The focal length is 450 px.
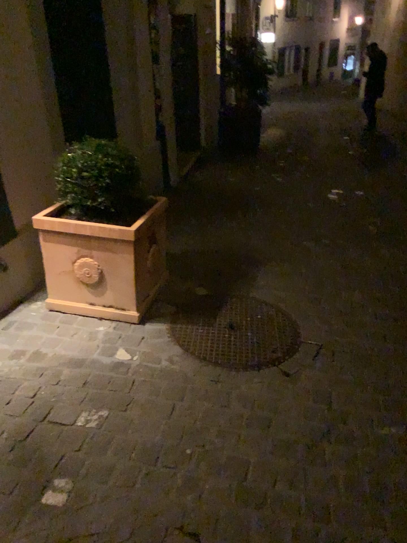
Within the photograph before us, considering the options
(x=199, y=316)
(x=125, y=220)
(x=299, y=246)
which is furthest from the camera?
(x=299, y=246)

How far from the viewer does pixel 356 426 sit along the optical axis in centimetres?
179

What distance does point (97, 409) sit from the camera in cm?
185

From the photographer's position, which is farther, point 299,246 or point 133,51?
point 133,51

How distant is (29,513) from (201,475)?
0.57 m

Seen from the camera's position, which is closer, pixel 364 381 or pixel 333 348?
pixel 364 381

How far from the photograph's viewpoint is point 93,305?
2455 mm

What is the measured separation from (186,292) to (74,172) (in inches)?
39.1

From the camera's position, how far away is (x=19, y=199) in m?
2.58

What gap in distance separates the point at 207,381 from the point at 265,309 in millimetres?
722

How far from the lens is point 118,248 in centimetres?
232

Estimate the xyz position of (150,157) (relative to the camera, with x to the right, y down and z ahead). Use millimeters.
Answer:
(-505, -1052, 4336)

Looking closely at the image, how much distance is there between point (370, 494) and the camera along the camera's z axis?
1.51 m

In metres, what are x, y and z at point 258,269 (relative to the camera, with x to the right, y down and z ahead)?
(0.39, 0.03, 3.09)

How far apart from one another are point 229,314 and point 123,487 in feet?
4.04

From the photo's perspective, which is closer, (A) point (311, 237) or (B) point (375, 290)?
(B) point (375, 290)

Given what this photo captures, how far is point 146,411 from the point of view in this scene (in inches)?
72.8

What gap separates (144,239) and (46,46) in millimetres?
1353

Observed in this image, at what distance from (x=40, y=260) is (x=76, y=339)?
619 millimetres

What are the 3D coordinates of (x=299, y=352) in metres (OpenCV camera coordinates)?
(0.49, 0.44, 2.26)

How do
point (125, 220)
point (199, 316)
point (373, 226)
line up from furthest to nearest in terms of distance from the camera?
1. point (373, 226)
2. point (199, 316)
3. point (125, 220)

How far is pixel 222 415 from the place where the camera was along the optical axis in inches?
72.2

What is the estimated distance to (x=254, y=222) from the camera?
3969mm
